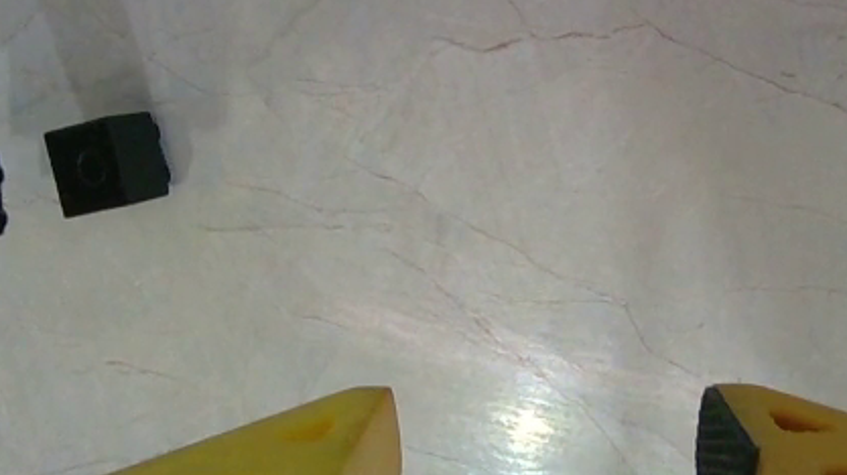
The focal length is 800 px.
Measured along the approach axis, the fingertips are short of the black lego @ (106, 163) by 0.172 metres.
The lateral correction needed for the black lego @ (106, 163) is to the left.
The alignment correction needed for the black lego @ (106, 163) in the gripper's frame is 0.151 metres to the left and 0.059 metres down.
